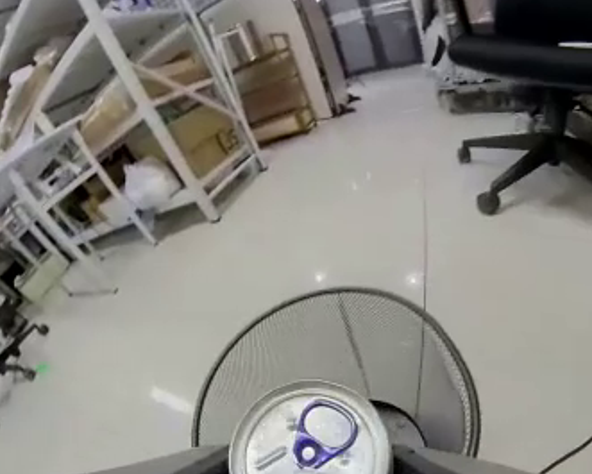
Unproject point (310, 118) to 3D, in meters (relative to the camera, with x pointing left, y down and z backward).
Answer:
(-0.107, -0.966, -2.212)

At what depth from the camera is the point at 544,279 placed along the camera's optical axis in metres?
0.462

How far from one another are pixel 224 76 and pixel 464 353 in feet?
5.481

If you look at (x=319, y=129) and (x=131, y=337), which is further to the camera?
(x=319, y=129)

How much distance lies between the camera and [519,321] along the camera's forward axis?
16.27 inches

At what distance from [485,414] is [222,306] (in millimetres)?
701

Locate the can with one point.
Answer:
(313, 465)

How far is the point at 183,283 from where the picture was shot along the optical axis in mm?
968

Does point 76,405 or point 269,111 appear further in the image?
point 269,111

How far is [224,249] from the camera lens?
41.47 inches

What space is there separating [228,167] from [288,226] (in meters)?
0.664

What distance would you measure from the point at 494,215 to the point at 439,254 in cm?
24.8

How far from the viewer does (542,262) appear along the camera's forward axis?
19.68 inches

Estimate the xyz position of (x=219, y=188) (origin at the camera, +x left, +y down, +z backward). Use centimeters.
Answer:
(37.8, -24.5, -135.2)

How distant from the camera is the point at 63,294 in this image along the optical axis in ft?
5.081

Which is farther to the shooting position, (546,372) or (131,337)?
(131,337)

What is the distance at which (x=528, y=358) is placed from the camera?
1.145 ft

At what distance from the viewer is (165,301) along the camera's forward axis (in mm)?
914
